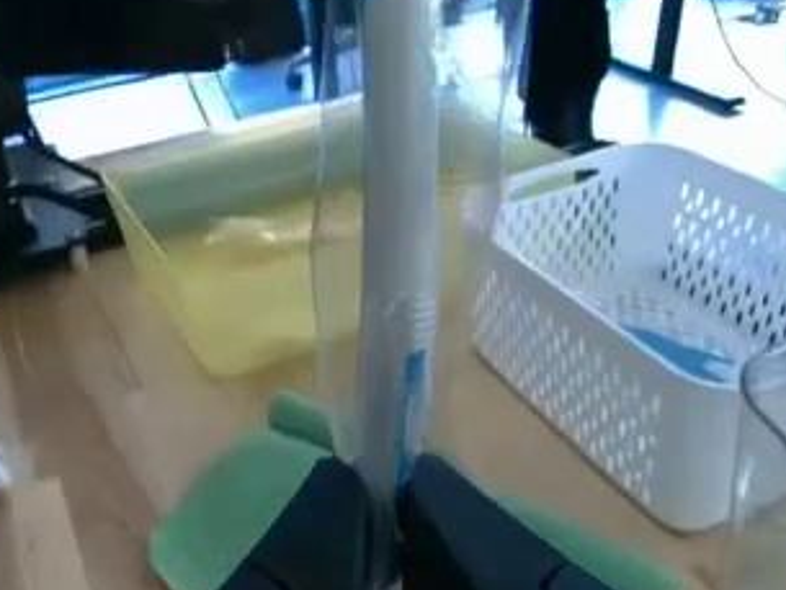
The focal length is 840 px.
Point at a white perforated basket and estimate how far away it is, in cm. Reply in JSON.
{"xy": [666, 264], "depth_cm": 48.4}
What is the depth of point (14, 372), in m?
0.480
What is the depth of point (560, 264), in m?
0.479
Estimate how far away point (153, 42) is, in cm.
13.6
